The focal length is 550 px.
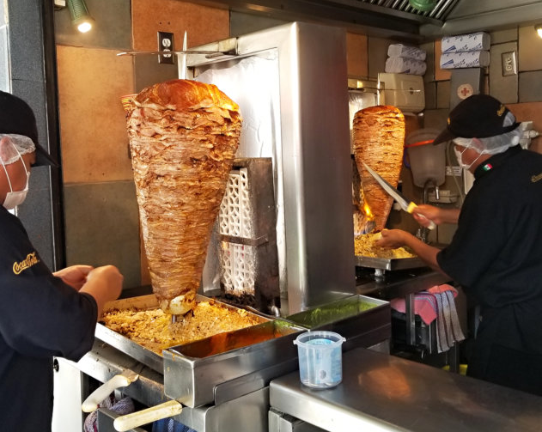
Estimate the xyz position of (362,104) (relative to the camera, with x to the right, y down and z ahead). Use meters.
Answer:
(0.65, -0.79, 3.91)

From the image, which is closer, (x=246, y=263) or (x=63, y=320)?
(x=63, y=320)

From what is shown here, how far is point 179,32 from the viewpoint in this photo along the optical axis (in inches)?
128

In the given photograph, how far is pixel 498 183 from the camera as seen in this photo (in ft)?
8.90

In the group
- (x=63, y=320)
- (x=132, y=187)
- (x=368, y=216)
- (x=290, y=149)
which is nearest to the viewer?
(x=63, y=320)

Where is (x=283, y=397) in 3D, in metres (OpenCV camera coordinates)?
(0.04, 0.61, 1.87)

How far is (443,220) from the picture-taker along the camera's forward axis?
3.43 m

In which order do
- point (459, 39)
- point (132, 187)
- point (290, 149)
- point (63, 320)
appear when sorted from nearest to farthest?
point (63, 320), point (290, 149), point (132, 187), point (459, 39)

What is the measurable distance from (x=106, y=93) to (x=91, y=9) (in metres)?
0.45

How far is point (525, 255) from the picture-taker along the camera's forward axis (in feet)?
8.73

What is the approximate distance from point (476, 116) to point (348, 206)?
0.96m

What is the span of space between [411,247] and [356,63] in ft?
6.25

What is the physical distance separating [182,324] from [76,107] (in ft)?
4.60

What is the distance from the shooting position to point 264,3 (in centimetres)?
349

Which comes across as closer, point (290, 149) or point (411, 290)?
point (290, 149)

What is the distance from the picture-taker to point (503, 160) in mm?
2821

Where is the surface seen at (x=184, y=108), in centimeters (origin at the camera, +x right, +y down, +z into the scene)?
(-30, -38, 192)

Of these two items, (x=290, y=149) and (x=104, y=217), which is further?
(x=104, y=217)

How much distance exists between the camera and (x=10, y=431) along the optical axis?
5.94 feet

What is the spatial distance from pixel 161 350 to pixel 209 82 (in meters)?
1.30

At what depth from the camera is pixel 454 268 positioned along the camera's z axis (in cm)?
271

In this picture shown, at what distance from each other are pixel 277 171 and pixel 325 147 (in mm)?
223

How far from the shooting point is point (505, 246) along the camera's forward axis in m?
2.67
